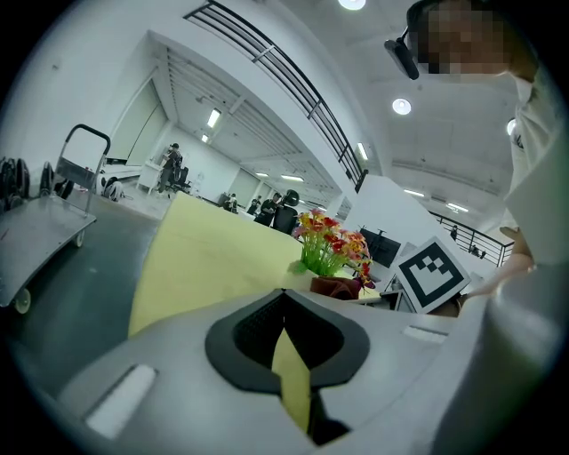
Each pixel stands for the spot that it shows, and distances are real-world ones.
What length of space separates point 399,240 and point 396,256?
47.2 cm

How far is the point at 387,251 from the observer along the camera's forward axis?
2.937 m

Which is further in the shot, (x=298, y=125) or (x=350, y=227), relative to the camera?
(x=350, y=227)

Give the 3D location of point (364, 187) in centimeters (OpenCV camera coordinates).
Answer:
(278.2, -124.3, 416.8)

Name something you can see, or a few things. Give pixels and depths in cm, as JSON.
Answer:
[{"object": "pot", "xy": [336, 287], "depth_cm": 18.6}]

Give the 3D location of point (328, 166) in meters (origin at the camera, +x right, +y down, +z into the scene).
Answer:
(1.085, -1.388, 3.022)

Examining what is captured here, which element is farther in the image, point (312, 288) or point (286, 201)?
point (286, 201)

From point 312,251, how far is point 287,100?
2711 millimetres

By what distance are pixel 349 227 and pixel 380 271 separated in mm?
1635

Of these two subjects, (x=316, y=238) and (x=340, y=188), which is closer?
(x=316, y=238)

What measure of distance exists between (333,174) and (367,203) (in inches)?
66.95

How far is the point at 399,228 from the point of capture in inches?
120.66

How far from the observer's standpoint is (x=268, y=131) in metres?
2.889

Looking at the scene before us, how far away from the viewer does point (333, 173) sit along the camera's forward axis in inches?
126.76

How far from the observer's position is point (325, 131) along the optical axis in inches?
109.98

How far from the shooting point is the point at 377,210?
3640 millimetres

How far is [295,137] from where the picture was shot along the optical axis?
93.77 inches

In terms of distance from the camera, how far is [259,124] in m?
2.776
